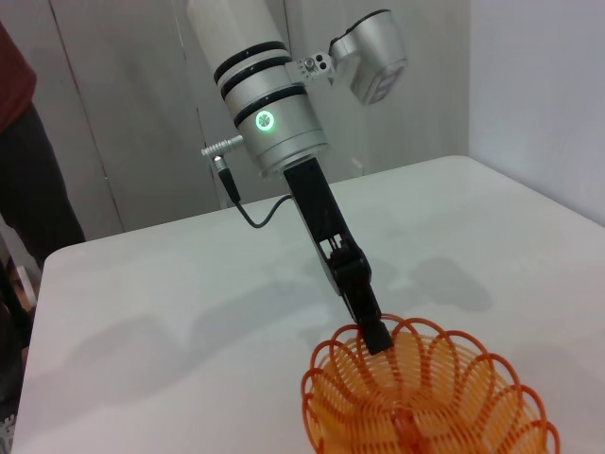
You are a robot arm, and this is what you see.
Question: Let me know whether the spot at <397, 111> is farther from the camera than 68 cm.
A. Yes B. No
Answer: A. Yes

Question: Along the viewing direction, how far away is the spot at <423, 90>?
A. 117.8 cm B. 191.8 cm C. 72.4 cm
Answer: A. 117.8 cm

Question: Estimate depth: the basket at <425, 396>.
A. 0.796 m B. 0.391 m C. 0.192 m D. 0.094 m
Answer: B. 0.391 m

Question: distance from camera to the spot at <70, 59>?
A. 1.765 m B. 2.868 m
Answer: A. 1.765 m

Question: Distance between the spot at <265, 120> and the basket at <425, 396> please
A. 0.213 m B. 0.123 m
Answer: A. 0.213 m

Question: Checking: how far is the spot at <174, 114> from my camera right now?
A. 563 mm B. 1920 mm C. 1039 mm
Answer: B. 1920 mm

